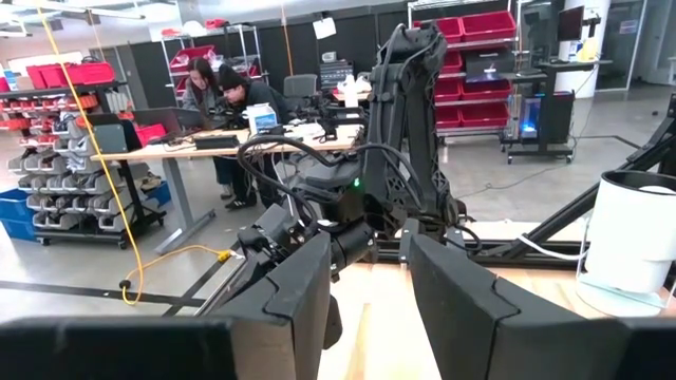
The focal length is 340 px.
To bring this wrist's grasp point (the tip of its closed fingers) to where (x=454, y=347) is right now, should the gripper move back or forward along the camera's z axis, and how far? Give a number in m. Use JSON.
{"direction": "back", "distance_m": 0.035}

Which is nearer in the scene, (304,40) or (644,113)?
(304,40)

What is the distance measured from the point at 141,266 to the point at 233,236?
2.160ft

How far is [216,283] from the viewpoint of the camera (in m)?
2.125

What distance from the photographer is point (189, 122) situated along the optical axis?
2.517 metres

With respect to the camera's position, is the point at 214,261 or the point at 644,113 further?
the point at 644,113

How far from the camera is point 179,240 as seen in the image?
2.680 m

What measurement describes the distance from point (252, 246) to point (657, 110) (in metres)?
6.119

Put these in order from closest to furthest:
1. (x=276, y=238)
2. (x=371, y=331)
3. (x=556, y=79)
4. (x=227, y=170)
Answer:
(x=276, y=238) < (x=371, y=331) < (x=227, y=170) < (x=556, y=79)

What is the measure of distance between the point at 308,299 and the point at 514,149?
13.663 feet

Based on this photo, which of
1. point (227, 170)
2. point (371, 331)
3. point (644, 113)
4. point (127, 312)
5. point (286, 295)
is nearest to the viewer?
point (286, 295)

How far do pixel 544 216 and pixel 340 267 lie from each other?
252.0 centimetres

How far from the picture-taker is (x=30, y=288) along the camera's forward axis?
2.265 m

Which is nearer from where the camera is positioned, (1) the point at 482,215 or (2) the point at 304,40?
(1) the point at 482,215

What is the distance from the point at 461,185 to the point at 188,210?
2400mm

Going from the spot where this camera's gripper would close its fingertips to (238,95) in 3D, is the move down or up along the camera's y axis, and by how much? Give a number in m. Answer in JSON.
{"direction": "up", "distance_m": 0.743}

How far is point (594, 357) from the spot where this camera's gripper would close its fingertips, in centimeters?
7.4

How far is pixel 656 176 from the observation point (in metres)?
0.469

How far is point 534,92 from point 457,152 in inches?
39.73

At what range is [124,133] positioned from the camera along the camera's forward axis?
2.239 metres

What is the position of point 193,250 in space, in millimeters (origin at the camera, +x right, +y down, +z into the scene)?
(-1090, 428, 2527)

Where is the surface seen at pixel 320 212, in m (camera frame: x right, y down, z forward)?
(-0.024, 0.024, 0.412)

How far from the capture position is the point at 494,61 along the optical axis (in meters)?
3.511

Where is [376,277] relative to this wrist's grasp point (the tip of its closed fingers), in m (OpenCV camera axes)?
(0.057, 0.138, 0.531)

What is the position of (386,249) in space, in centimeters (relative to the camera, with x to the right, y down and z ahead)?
(9.2, 11.6, 69.9)

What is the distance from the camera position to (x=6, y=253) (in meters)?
2.745

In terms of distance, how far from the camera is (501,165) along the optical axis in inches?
138.73
